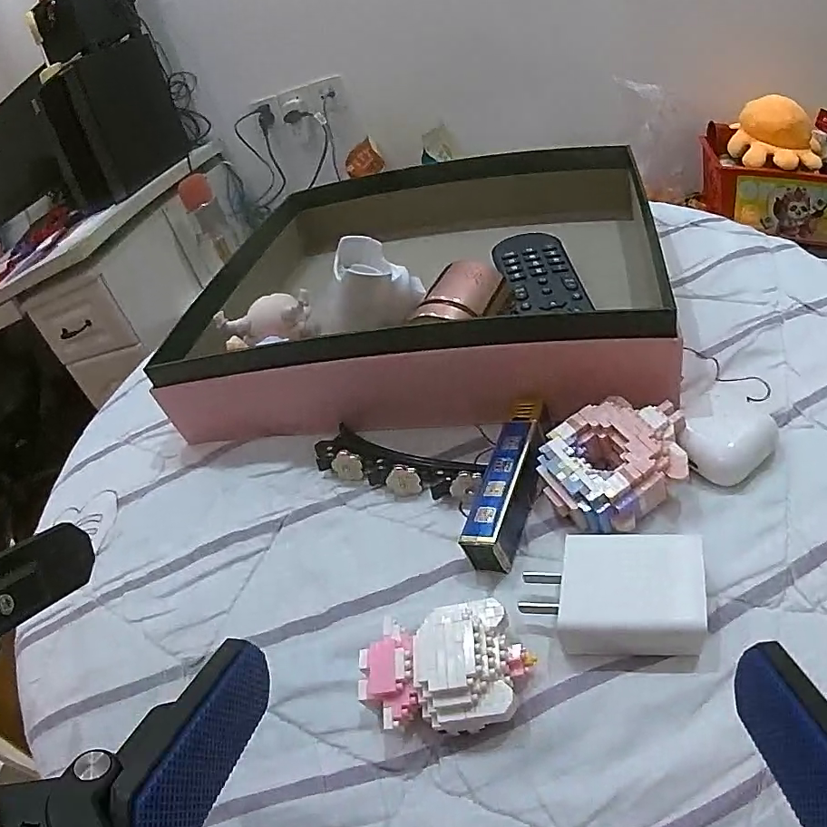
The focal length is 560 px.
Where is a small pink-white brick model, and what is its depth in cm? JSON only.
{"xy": [451, 675], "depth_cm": 16.6}
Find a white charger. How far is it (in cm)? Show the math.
Pixel: (632, 593)
Opposite edges: (612, 653), (613, 535)
Apparent size = √((613 − 612)² + (653 − 535)²) = 118 px
Actual size ≈ 4.1 cm
Depth = focal length × actual size ÷ apparent size = 560 × 4.1 ÷ 118 = 19.5 cm
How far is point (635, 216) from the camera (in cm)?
34.6
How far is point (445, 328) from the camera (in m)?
0.231
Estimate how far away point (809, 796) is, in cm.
7.3
